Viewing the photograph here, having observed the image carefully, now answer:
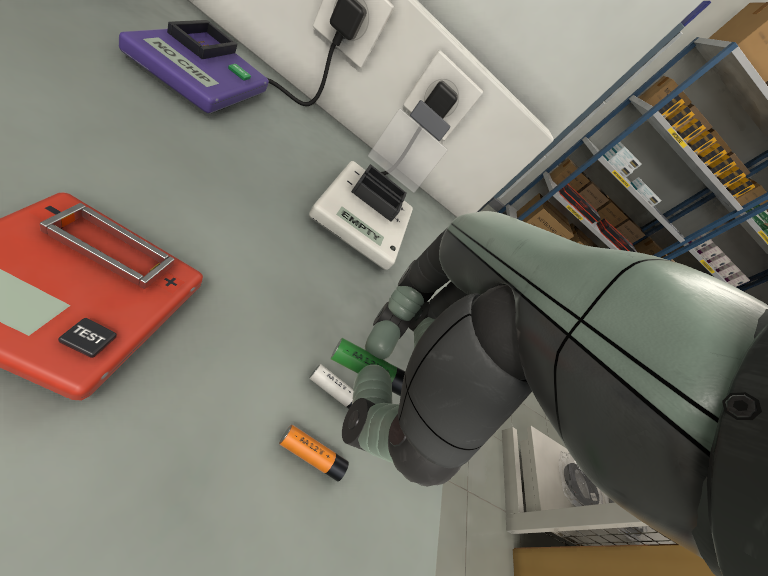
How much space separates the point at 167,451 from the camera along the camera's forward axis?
0.598 feet

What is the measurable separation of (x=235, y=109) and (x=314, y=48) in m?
0.173

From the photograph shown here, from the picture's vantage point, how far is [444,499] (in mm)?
1239

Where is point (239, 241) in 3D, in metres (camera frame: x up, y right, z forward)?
(0.042, -0.130, 0.289)

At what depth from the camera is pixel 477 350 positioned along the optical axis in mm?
89

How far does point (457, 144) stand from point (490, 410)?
50.3 cm

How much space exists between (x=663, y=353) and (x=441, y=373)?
52 millimetres

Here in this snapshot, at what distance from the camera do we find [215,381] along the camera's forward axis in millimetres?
216

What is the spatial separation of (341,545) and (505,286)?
0.209 m

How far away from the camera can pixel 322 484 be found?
21.9 centimetres

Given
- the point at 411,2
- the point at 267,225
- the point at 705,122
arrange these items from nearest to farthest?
the point at 267,225
the point at 411,2
the point at 705,122

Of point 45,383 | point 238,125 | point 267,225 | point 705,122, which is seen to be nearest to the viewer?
point 45,383

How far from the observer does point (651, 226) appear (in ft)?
10.502

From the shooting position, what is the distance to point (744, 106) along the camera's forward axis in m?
2.466

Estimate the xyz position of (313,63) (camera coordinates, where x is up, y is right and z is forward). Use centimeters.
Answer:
(33.8, -10.6, 48.3)

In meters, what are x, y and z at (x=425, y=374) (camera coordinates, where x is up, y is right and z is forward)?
(-0.027, 0.013, 0.099)

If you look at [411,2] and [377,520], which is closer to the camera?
[377,520]

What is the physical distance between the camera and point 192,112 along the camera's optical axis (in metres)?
0.346

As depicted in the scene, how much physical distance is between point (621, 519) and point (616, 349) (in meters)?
1.414

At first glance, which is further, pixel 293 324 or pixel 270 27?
pixel 270 27

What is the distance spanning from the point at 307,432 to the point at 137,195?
0.230 metres

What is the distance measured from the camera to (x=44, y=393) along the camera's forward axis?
167 millimetres

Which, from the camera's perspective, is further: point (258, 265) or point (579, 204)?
point (579, 204)
